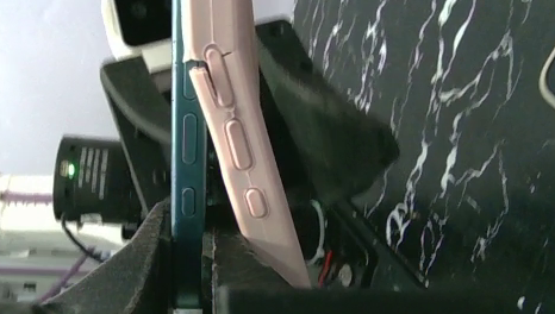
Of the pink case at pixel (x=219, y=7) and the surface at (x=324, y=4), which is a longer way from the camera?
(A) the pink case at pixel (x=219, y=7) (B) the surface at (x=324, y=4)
B

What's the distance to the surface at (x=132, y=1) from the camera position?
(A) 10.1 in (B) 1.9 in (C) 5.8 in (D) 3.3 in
A

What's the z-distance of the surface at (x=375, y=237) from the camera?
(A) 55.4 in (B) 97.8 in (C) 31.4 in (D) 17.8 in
D

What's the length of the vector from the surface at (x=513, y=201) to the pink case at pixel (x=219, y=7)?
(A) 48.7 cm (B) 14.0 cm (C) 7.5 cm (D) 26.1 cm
D

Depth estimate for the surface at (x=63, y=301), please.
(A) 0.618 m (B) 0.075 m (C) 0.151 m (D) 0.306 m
B

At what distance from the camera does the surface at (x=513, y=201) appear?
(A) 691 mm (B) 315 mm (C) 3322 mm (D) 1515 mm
B

